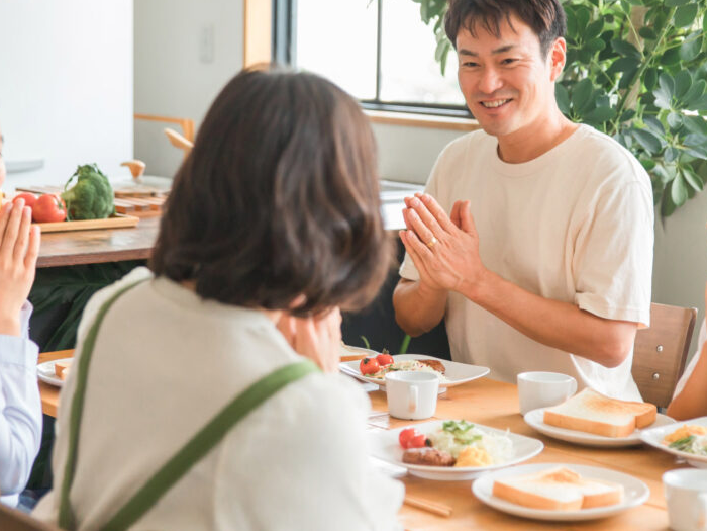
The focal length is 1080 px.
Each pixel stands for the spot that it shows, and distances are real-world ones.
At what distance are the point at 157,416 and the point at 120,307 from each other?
12 centimetres

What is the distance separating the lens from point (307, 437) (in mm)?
855

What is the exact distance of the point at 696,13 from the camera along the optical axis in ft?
9.51

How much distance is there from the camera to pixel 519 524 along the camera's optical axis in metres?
1.23

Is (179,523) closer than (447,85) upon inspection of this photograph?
Yes

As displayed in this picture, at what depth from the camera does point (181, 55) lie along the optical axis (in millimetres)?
5318

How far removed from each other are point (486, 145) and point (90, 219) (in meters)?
1.08

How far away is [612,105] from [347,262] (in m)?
2.39

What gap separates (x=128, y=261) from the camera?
2.60m

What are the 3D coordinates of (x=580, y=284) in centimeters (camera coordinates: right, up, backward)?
(43, -4, -202)

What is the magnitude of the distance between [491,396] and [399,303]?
0.54m

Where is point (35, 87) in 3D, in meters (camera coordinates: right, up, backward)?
(-1.29, 0.72, -4.37)

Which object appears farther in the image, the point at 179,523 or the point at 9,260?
the point at 9,260

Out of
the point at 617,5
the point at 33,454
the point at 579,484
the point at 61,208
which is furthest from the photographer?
the point at 617,5

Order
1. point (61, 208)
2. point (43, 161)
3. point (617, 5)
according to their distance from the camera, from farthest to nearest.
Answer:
point (43, 161) > point (617, 5) > point (61, 208)

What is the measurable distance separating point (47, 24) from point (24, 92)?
29 cm

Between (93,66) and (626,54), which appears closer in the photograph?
(626,54)

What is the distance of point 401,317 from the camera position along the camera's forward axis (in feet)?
7.48

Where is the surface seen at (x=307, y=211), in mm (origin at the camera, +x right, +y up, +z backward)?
(-39, 45, -915)

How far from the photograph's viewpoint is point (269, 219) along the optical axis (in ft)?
2.96

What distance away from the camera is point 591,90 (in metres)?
3.03

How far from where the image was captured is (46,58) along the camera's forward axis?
4.39 meters

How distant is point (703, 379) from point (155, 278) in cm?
106
